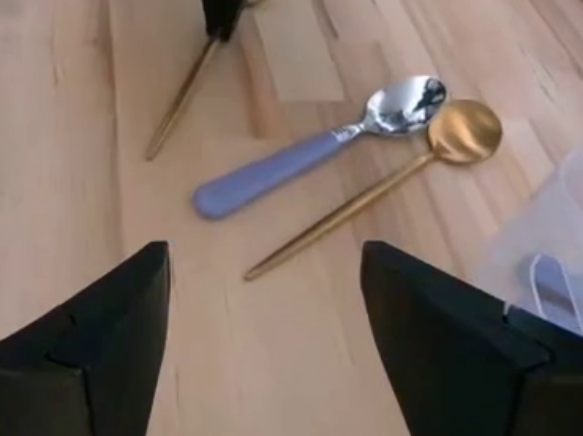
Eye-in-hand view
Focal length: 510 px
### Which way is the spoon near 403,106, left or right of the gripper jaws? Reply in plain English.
Right, as far as I can tell.

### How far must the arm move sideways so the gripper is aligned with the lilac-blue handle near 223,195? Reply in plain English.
12 mm left, approximately.

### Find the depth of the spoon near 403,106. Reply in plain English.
It's about 285 mm away.

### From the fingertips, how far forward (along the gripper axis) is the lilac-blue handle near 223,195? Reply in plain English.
Approx. 131 mm.

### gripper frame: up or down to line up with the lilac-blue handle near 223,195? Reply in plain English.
It's down in the gripper's frame.

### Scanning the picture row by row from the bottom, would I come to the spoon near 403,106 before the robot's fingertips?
No.

